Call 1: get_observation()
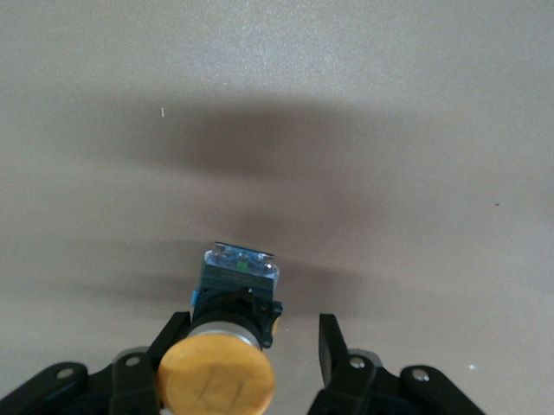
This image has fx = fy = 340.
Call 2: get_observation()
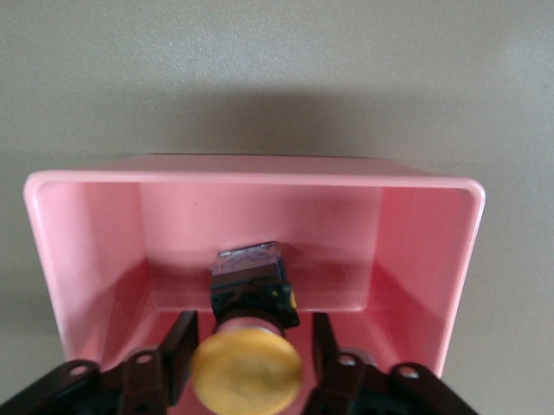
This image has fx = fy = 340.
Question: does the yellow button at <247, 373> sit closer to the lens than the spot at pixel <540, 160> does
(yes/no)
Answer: Yes.

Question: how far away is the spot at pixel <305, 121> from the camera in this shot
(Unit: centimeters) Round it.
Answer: 17 cm.

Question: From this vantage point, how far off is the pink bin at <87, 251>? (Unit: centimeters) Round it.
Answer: 13 cm.

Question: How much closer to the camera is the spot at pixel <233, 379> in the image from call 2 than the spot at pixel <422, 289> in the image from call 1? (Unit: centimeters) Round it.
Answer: 7 cm.

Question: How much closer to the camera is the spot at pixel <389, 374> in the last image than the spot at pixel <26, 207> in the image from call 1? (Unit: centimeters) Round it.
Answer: 6 cm.

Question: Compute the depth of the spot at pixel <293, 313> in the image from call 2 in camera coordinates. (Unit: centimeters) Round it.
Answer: 15 cm.

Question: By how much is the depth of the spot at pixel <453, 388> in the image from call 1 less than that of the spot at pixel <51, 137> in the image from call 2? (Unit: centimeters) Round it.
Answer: 7 cm.

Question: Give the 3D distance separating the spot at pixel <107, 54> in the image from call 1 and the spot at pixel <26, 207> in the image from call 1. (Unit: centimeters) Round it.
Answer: 9 cm.

